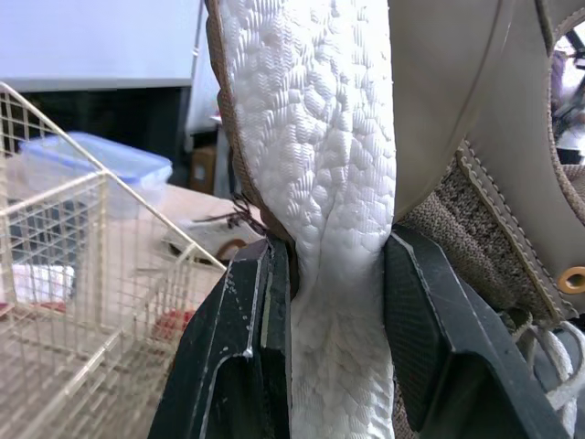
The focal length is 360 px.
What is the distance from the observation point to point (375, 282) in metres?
0.082

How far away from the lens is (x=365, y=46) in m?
0.073

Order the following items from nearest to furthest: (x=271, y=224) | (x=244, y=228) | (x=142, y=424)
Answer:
(x=271, y=224), (x=142, y=424), (x=244, y=228)

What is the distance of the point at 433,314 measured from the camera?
6.1 cm

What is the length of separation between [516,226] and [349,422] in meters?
0.065

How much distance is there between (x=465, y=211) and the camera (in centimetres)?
8.9

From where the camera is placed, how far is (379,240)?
0.078 metres

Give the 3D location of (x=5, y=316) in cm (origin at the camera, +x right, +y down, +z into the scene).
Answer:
(-27.1, 9.2, 33.0)

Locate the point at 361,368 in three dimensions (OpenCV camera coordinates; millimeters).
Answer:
(17, 38, 90)

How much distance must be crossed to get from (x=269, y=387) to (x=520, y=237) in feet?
0.230

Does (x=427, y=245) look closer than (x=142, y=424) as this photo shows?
Yes

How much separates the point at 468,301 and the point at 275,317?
3.4 cm

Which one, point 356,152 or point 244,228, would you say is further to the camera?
point 244,228

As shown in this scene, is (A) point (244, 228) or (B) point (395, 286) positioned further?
(A) point (244, 228)

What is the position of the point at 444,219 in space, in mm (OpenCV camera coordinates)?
(37, 0, 88)

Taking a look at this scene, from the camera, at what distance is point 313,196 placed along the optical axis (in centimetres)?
7.7

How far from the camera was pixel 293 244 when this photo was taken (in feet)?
0.266

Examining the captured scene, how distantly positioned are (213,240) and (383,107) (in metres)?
0.442

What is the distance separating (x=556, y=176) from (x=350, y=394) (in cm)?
7.5

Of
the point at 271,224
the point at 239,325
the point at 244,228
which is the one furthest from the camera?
the point at 244,228

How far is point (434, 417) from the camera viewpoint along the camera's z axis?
0.063 metres

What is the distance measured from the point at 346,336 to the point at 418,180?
4.1 cm

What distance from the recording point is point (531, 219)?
3.47 inches
